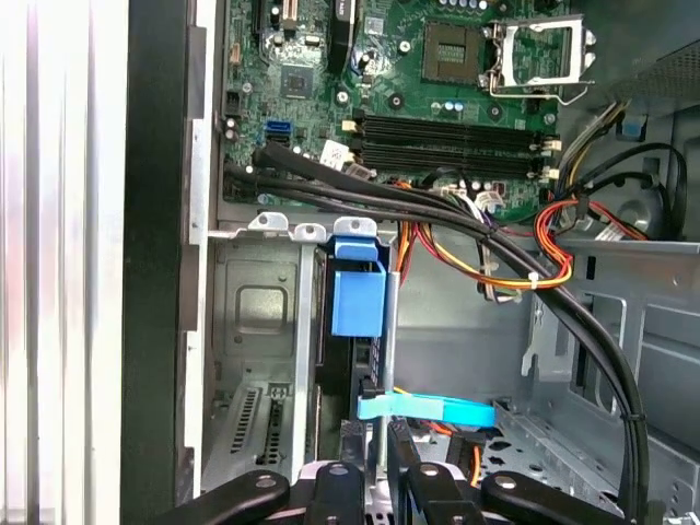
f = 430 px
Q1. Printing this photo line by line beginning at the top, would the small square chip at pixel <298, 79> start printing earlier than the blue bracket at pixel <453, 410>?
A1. Yes

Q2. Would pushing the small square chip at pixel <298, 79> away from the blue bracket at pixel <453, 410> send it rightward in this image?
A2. No

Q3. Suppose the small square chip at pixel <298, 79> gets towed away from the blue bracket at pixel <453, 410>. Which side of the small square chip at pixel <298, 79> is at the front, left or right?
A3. Left

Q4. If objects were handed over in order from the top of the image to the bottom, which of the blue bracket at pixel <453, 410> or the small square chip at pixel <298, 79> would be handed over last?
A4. The blue bracket

